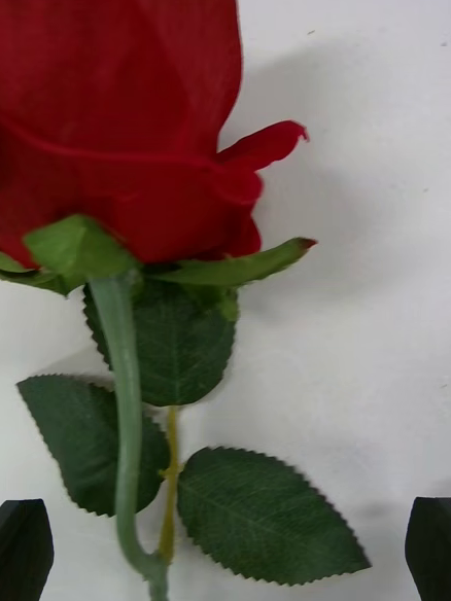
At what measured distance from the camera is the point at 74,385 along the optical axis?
0.390 ft

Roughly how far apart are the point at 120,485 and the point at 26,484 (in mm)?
46

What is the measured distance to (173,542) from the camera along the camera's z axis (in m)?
0.12

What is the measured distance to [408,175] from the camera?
0.364ft

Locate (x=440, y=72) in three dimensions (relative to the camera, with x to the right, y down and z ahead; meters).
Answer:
(0.057, -0.061, 0.109)

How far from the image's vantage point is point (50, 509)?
130mm

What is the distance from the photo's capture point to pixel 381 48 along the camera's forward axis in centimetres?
11.1

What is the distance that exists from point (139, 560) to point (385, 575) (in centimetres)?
7.1

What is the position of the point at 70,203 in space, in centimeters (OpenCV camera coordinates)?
(-2.4, -1.5, 6.2)

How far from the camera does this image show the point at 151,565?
0.11m

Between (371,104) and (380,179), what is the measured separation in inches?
0.81

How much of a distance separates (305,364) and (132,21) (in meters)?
0.09

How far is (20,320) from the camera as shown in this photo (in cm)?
13.0

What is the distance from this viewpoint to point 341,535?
114 millimetres

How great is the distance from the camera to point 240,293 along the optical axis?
11.9 cm

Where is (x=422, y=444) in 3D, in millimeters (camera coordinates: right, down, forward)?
(55, 40, 112)

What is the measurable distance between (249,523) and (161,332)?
0.06m

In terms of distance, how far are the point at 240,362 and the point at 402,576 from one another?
0.08m
